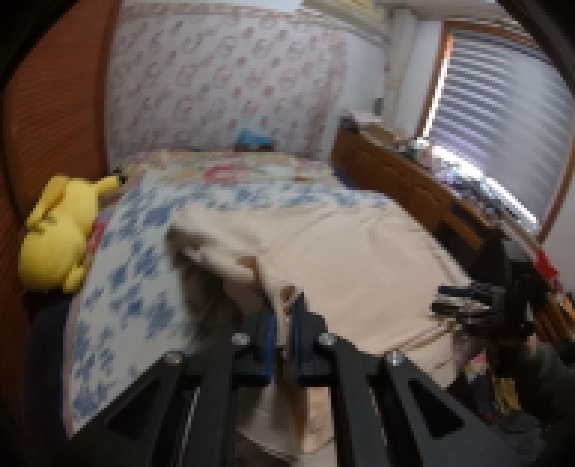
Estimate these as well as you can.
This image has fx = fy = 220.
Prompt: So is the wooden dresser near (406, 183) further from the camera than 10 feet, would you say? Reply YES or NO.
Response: NO.

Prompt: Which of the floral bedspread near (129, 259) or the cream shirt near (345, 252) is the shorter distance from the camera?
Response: The floral bedspread.

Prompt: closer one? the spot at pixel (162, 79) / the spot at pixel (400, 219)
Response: The spot at pixel (400, 219).

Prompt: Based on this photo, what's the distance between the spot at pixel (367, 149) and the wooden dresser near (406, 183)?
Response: Approx. 2 feet.

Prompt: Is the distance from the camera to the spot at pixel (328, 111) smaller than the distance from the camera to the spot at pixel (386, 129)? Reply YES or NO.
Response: NO.

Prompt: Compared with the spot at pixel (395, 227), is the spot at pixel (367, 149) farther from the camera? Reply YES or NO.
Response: YES.

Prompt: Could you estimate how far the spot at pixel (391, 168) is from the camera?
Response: Approx. 5 feet.

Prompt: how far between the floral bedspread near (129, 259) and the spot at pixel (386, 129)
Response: Approx. 7 feet.

